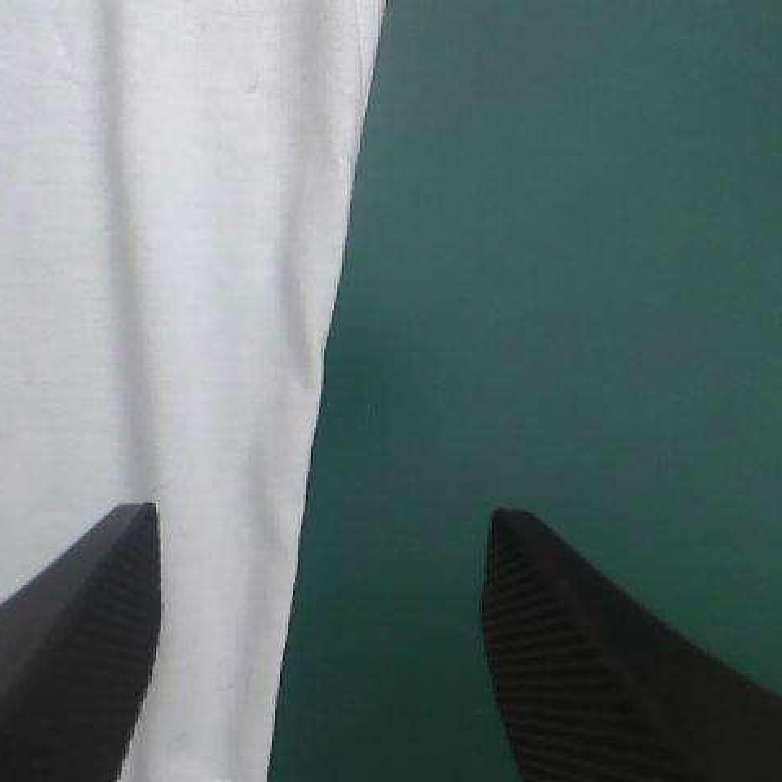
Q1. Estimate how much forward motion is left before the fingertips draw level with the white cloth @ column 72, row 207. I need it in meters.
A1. 0.150

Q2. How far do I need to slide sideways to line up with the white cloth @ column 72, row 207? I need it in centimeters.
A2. 7.8 left

